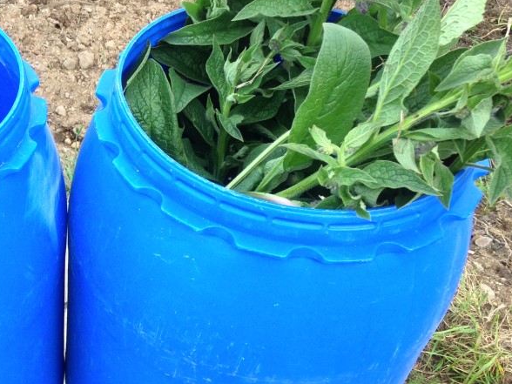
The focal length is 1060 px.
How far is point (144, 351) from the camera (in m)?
1.36
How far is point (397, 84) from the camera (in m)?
1.17
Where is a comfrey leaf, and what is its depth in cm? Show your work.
Location: (333, 89)
Edges: (293, 167), (355, 34)
Size in the image = √((355 - 293)² + (167 - 34)²) = 147 px
Real size ≈ 16.7 cm
Distance from the camera = focal length · real size / size in the image = 1060 · 16.7 / 147 = 120.4 cm
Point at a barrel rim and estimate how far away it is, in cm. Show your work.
Location: (237, 204)
Edges: (95, 118), (427, 241)
Size in the image = √((427 - 95)² + (241 - 118)²) = 354 px
Real size ≈ 41.0 cm
Distance from the camera = focal length · real size / size in the image = 1060 · 41.0 / 354 = 122.8 cm
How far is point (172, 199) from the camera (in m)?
1.25
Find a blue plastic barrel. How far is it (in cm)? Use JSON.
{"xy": [236, 333], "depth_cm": 127.5}
